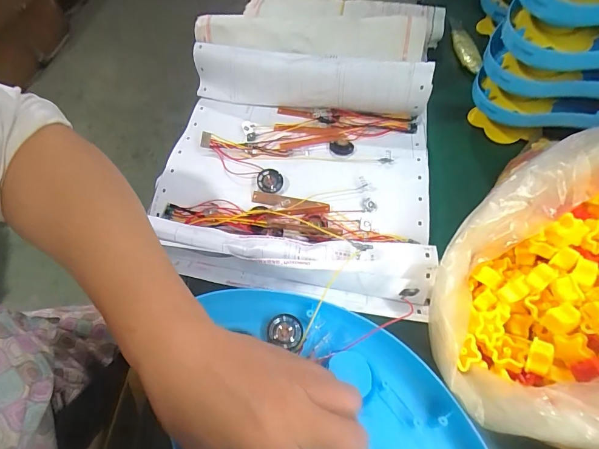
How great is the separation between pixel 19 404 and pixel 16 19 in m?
1.63

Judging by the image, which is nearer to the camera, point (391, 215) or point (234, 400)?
point (234, 400)

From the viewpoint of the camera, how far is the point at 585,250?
286 mm

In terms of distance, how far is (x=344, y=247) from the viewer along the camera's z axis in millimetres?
321

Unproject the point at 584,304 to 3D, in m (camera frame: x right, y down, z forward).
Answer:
(0.205, 0.058, 0.274)

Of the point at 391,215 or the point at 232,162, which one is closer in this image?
the point at 391,215

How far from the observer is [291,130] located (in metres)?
0.44

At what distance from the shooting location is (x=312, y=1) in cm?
63.5

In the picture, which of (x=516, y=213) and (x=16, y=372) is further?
(x=516, y=213)

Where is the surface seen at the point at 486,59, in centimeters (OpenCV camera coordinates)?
(19.8, -17.6, 39.6)

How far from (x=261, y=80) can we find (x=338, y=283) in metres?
0.30

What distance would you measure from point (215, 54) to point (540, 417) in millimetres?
473

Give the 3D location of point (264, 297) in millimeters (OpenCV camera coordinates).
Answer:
(-28, 57, 280)

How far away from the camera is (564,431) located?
213 millimetres

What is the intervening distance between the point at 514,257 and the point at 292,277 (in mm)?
190

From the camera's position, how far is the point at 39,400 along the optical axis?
0.725ft

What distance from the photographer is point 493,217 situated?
281mm

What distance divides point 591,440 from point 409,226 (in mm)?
197

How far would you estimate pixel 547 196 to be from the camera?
10.87 inches

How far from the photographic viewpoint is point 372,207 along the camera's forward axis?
14.45 inches

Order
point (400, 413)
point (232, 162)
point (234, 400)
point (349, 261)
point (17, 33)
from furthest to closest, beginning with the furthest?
point (17, 33) > point (232, 162) > point (349, 261) > point (400, 413) > point (234, 400)

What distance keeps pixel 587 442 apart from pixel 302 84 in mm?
413

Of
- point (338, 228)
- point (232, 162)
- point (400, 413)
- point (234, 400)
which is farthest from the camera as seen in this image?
point (232, 162)
